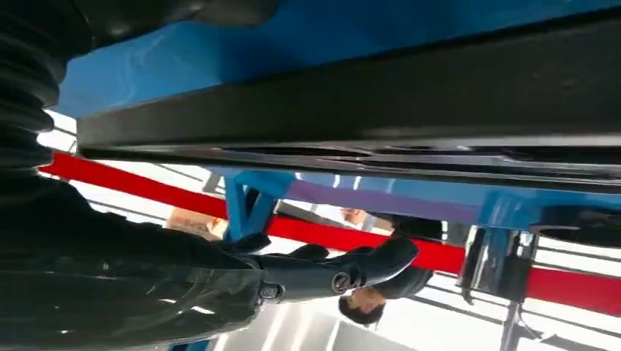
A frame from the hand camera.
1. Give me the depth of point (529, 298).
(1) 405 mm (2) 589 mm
(1)
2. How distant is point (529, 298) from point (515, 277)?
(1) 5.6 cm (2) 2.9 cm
(2)
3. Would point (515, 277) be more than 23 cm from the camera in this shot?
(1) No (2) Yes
(2)
